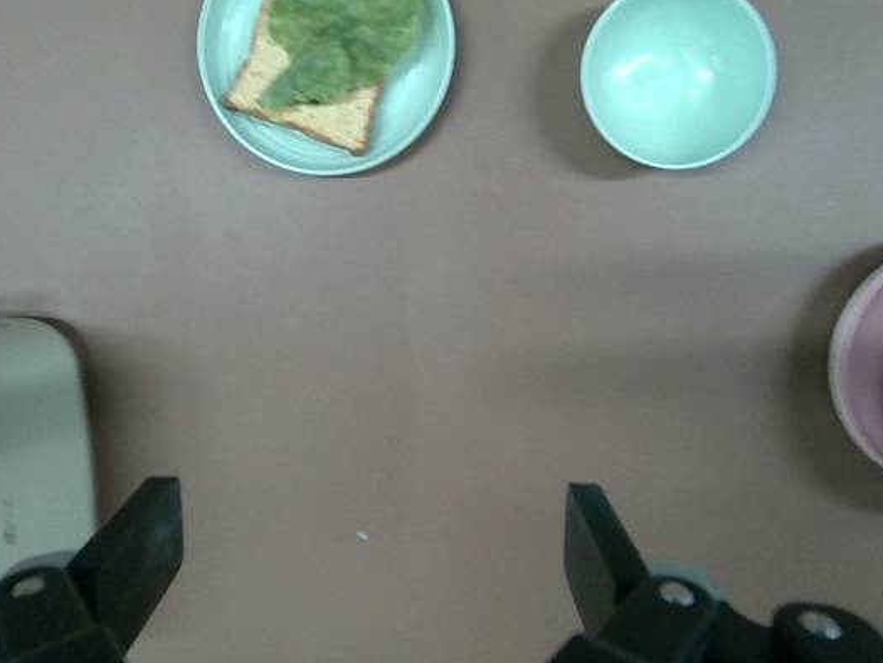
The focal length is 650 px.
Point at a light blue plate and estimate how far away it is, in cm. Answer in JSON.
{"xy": [416, 88], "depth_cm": 51.4}
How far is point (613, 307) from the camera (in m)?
0.53
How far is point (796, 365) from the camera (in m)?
0.52
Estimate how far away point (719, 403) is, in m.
0.53
